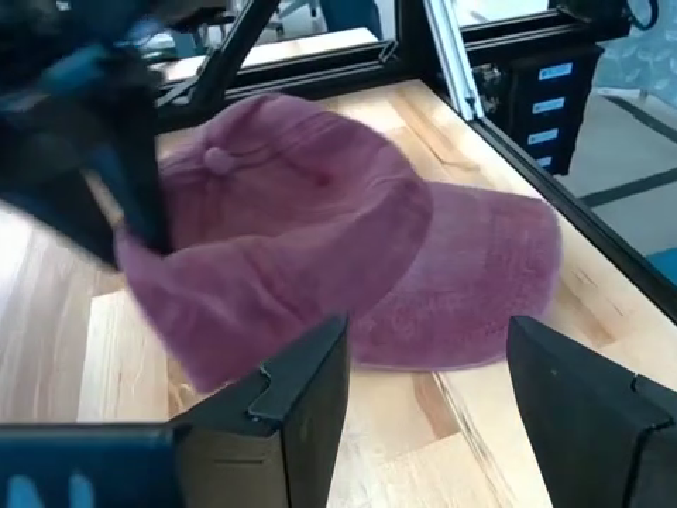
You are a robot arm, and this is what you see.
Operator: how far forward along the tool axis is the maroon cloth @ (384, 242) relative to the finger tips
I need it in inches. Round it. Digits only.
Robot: 5
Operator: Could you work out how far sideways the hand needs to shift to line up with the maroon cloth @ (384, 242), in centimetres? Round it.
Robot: left by 2
